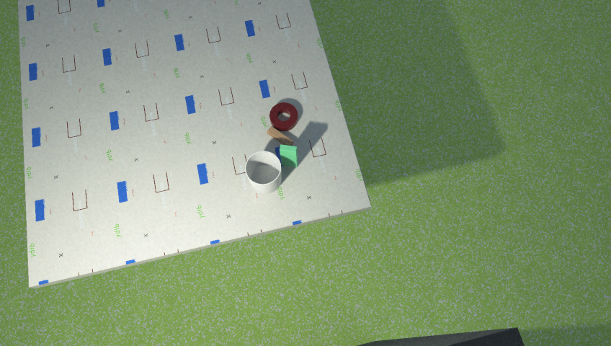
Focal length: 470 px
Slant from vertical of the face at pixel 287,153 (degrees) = 2
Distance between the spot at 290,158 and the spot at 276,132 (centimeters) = 9.4
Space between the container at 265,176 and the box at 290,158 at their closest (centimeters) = 1.1
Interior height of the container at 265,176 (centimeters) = 7.3
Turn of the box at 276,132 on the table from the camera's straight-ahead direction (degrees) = 53
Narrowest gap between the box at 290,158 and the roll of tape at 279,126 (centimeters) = 7.6
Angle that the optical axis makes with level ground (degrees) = 70
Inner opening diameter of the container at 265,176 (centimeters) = 7.6
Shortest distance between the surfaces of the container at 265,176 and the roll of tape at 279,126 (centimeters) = 9.1
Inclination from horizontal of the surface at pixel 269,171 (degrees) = 0
